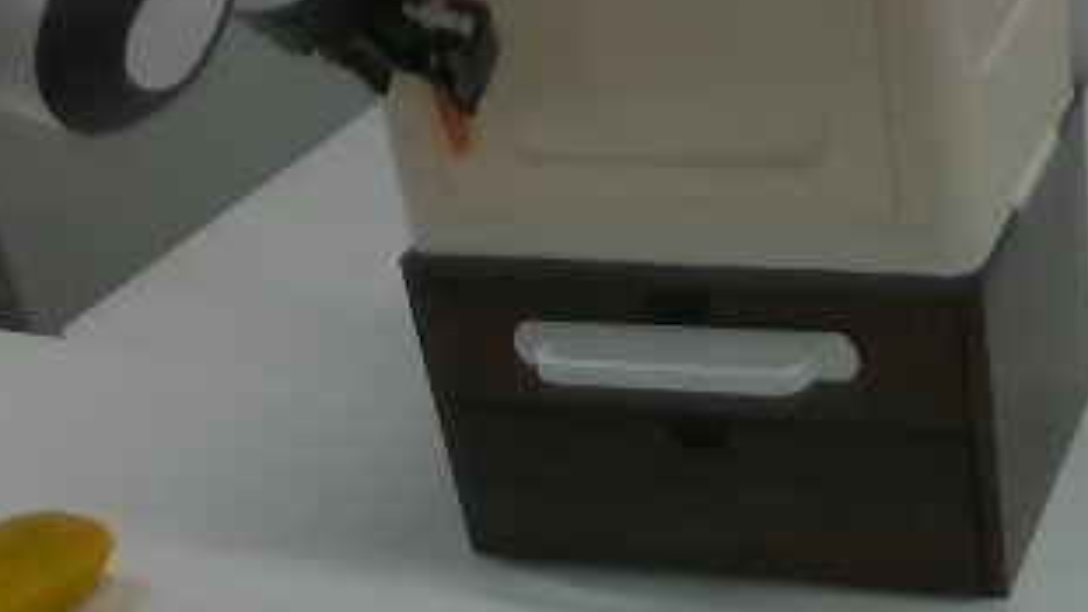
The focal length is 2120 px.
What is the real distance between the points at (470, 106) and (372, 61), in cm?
6.0
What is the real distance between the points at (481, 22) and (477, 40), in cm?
0.9
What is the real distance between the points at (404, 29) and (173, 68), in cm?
18.8
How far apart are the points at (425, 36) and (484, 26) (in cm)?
4.1
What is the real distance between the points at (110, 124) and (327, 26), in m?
0.159
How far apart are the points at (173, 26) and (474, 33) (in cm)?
20.8
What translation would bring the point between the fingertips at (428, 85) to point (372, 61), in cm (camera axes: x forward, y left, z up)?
-0.7, 2.8, 1.1
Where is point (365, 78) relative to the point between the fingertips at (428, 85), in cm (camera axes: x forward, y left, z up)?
-0.9, 3.1, 0.2
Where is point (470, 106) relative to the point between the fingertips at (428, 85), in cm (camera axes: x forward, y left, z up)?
-1.8, -2.5, -1.5
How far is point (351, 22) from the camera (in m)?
0.969
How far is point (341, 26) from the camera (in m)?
0.967
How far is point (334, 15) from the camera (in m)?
0.957
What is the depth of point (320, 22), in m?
0.958
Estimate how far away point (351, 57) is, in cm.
108.4
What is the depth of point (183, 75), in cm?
83.7
